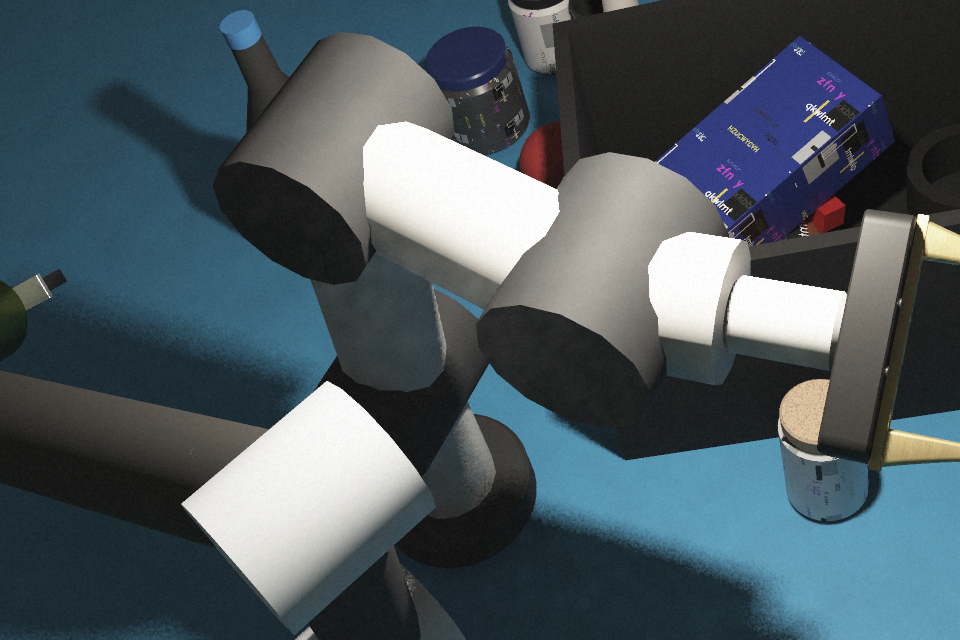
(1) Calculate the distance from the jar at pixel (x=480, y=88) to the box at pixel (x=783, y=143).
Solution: About 0.362 m
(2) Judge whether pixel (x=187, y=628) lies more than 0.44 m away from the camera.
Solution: Yes
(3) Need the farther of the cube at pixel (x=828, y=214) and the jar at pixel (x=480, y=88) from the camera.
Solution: The jar
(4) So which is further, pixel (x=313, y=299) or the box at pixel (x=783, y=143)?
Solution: Pixel (x=313, y=299)
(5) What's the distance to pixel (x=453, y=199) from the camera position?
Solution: About 0.705 m
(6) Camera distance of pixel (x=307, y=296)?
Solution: About 1.295 m
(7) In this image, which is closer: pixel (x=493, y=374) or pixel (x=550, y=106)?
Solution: Pixel (x=493, y=374)
